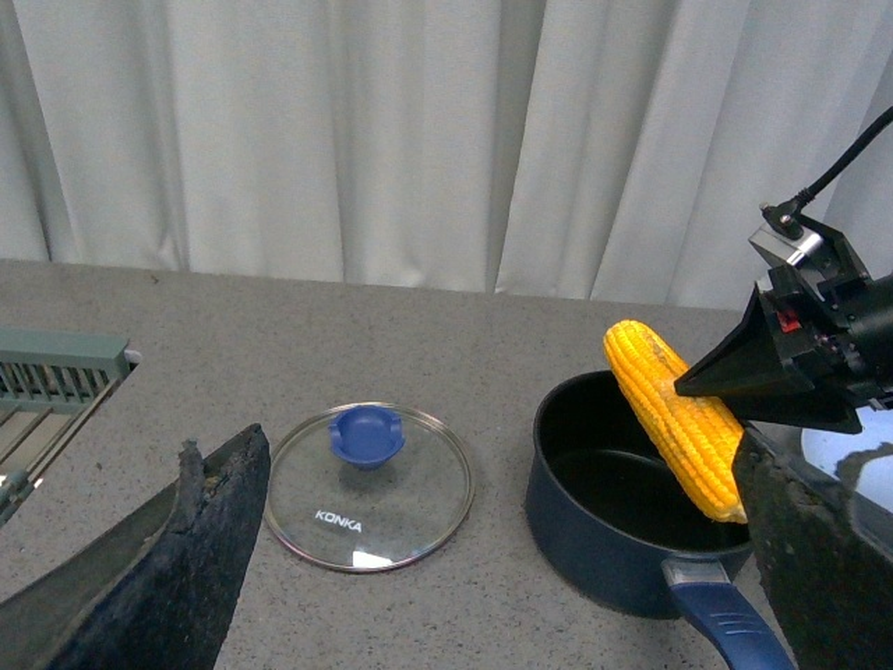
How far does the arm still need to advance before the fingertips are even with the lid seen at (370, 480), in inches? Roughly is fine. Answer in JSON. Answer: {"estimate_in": 10}
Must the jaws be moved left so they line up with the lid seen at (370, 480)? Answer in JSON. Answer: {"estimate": true}
